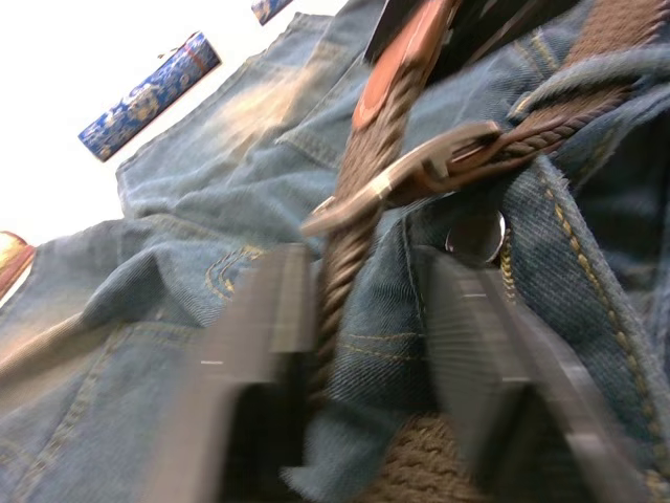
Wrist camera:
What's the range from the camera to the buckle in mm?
Close to 81 mm.
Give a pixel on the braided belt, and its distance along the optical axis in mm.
x=350, y=263, 77 mm
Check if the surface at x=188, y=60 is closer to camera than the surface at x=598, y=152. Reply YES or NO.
NO
